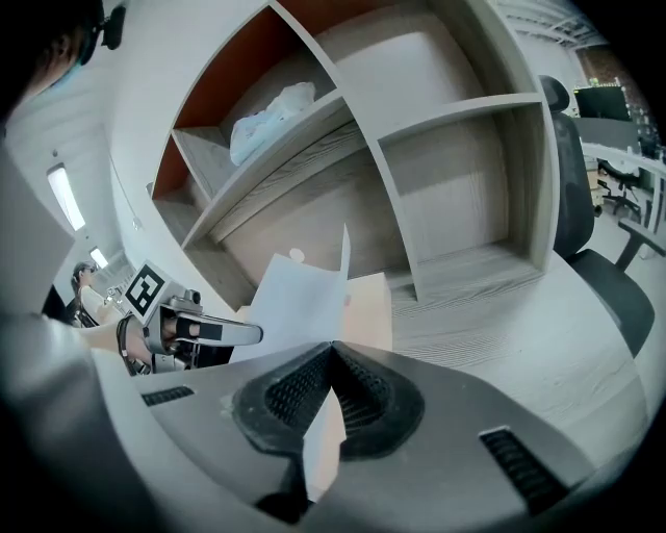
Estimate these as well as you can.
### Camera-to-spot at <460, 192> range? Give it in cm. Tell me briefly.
Around 24.2 cm.

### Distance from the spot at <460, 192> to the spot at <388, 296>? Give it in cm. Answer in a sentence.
It comes to 25.4 cm.

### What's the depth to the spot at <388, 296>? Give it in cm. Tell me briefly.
28.8 cm, roughly.

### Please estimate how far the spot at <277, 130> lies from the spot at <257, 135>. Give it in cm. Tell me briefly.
4.8 cm

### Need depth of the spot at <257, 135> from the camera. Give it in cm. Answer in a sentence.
Its depth is about 18.5 cm.

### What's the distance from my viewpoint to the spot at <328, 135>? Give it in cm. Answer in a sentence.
The camera is 24.1 cm from the spot at <328, 135>.

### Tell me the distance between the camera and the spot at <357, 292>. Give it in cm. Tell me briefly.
Roughly 29.5 cm from the viewpoint.

